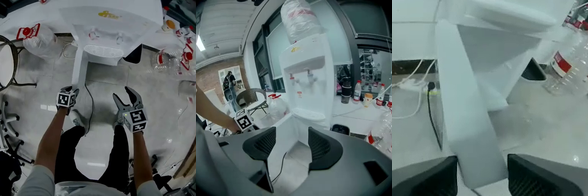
Comparing the spot at 516,7 and the spot at 512,71, the smaller distance from the camera belongs to the spot at 516,7.
The camera depth at the spot at 436,85 is 59.7 cm.
In camera coordinates, the spot at 422,102 has a depth of 55.3 cm.
Measured from the camera, the spot at 439,139 is 48.1 cm away.
For the spot at 493,120 versus the spot at 473,2, closer to the camera is the spot at 473,2.
Measured point to point, the spot at 473,2 and the spot at 436,85 are 46.0 cm apart.
